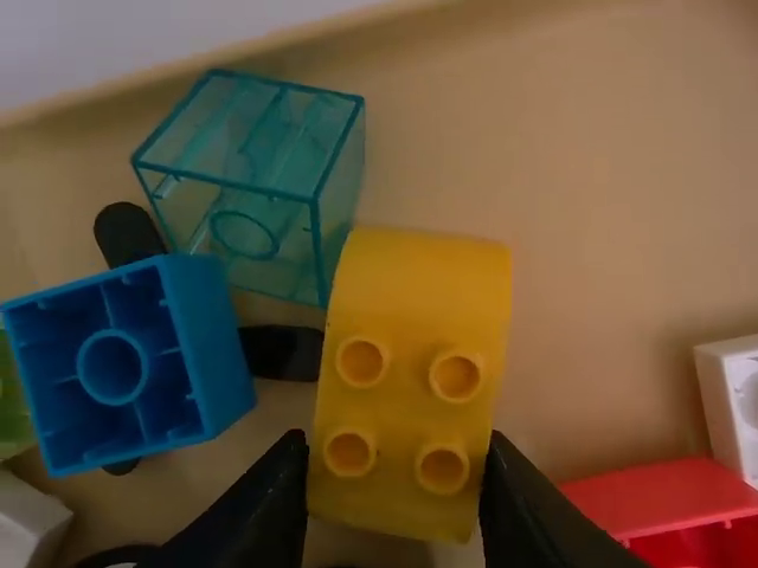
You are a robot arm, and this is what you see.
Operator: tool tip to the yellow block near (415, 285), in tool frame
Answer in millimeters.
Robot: right: 4, then up: 37, then forward: 4
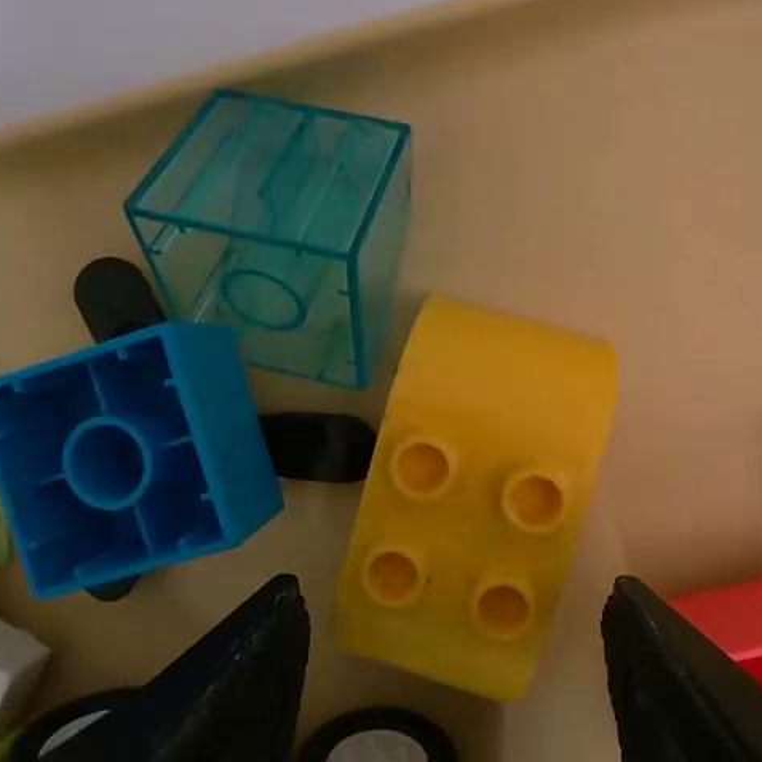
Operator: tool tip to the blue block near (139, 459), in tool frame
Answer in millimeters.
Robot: left: 47, then up: 22, then forward: 8
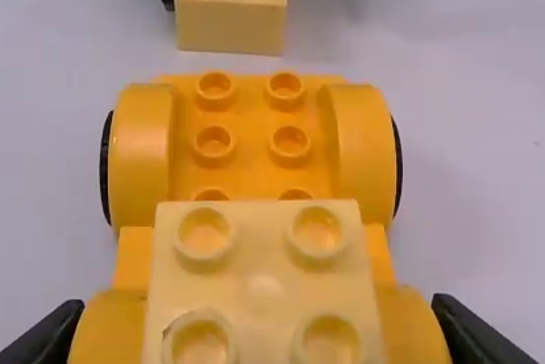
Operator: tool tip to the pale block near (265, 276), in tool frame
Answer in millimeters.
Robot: right: 1, then up: 24, then back: 13
